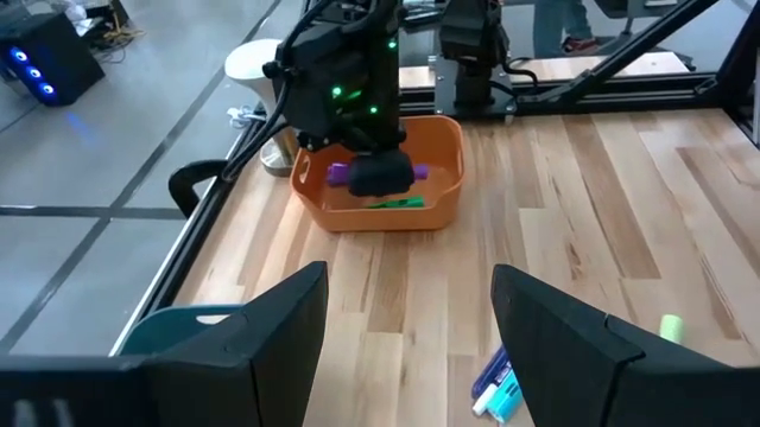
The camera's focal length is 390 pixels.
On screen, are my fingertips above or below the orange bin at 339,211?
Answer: below
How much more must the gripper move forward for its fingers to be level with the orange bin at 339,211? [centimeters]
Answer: approx. 32.6 centimeters
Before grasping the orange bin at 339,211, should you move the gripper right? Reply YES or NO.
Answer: NO
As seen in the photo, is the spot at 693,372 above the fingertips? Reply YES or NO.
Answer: NO
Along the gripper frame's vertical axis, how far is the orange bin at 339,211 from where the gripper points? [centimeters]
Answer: 9.2 centimeters down
